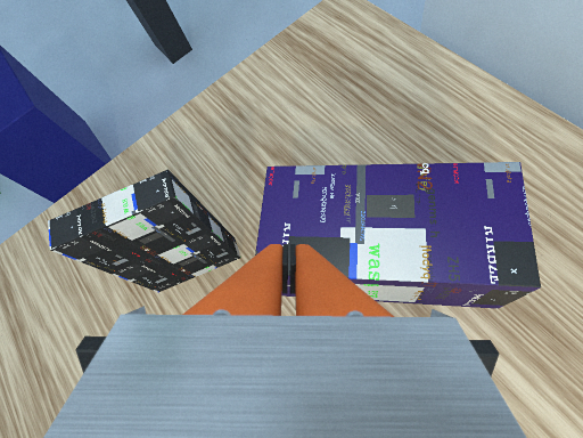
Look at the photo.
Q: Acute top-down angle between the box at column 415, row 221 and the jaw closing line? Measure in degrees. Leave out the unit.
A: 5
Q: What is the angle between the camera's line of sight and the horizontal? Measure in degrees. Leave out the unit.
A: 65
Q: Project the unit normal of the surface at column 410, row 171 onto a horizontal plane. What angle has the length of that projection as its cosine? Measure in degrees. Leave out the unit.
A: 90
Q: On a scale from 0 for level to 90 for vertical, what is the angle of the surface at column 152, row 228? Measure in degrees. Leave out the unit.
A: 90
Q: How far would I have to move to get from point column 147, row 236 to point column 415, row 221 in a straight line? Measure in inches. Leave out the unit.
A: 9.3
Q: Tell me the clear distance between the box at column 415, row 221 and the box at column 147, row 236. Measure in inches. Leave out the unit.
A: 2.0
